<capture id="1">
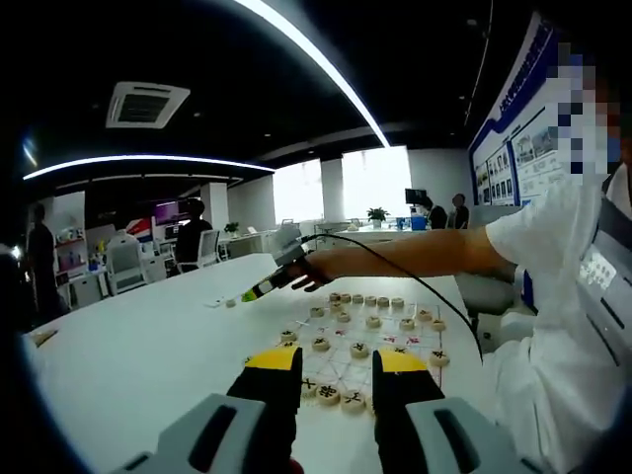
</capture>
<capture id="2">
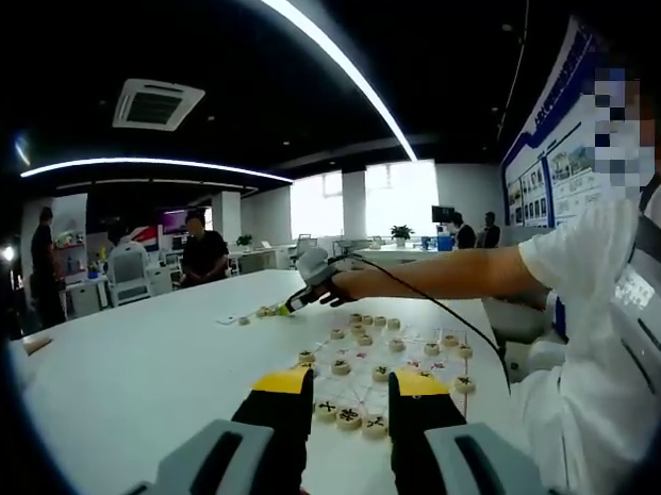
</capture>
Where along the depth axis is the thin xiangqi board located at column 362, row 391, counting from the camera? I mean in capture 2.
Roughly 0.24 metres from the viewpoint.
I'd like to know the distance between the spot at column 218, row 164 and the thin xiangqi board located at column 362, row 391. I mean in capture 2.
Somewhere around 4.77 metres.
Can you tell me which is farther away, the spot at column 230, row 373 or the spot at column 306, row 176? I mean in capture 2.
The spot at column 306, row 176 sits farther back.
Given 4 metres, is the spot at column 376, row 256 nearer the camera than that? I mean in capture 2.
Yes
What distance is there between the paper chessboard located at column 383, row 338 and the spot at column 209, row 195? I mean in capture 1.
Close to 6.73 metres.
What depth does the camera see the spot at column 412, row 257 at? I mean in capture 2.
Roughly 2.23 metres.
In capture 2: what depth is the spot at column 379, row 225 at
Approximately 4.92 metres.
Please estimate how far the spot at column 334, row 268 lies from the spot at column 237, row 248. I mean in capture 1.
Somewhere around 4.32 metres.
